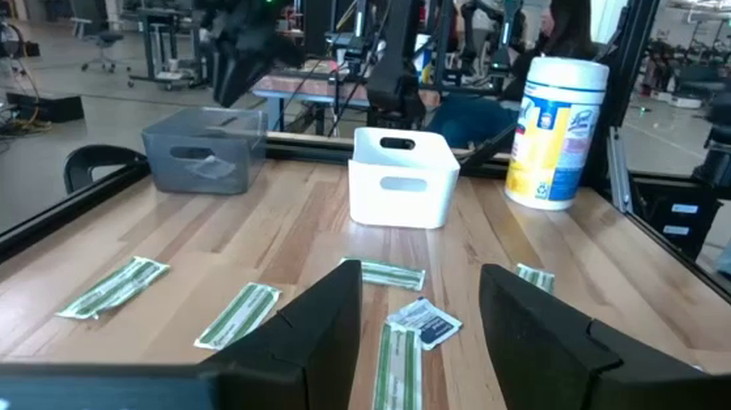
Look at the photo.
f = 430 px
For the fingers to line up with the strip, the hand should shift 8 mm left.
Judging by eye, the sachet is 370 mm from the camera.
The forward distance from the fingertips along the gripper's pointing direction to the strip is 159 mm.
